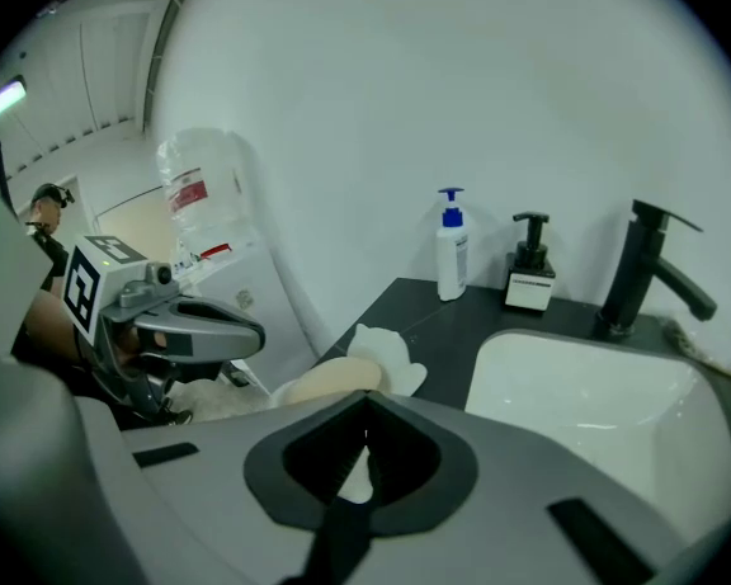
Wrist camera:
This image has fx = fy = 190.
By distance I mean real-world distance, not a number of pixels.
Q: Let me check the distance from the point at (x=500, y=267) to the point at (x=416, y=165).
A: Roughly 23 cm in a straight line.
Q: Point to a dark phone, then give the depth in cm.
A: There isn't a dark phone in this view.
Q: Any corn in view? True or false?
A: false
Q: Can the camera see the dish right now? True or false?
A: true
Q: What is the depth value of the blue-topped pump bottle?
A: About 26 cm from the camera.
Q: Nearer to camera: the black counter at (x=458, y=333), or the point at (x=444, y=278)?
A: Pretty sure it's the black counter at (x=458, y=333).
Q: Measure how far the black dispenser at (x=529, y=276) and the point at (x=364, y=232) are from each other.
A: About 32 cm.
